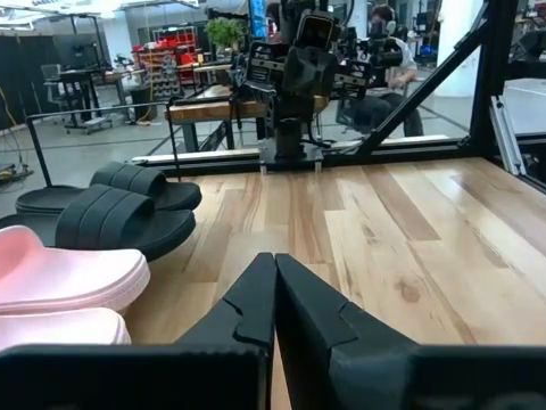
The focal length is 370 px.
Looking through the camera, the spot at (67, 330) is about 25cm away.
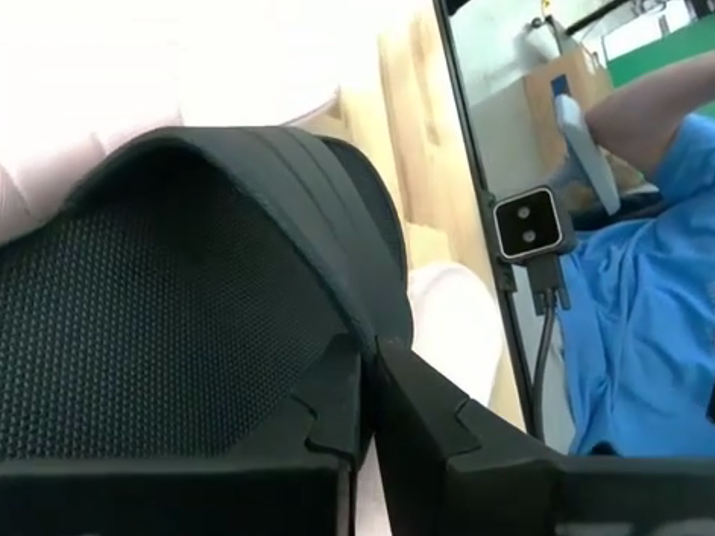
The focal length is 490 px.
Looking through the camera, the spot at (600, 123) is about 88cm away.
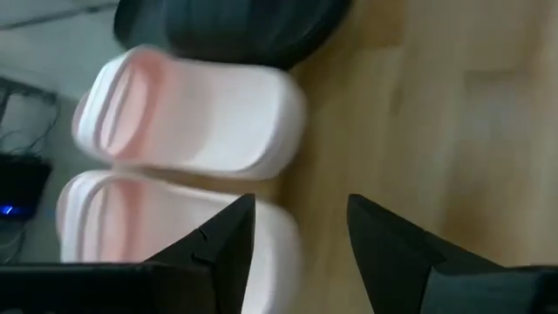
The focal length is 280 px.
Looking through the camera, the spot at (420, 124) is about 21cm away.
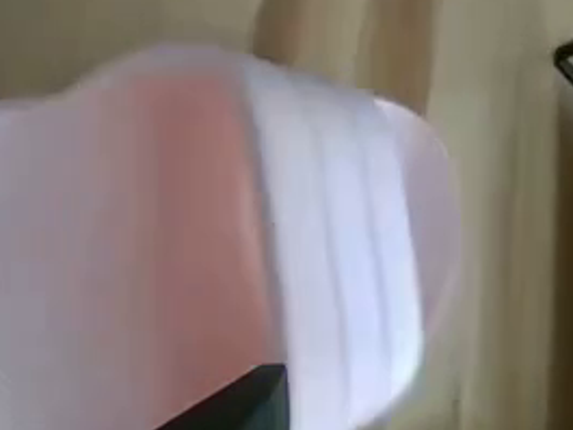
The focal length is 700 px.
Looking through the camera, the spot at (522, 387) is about 30cm away.
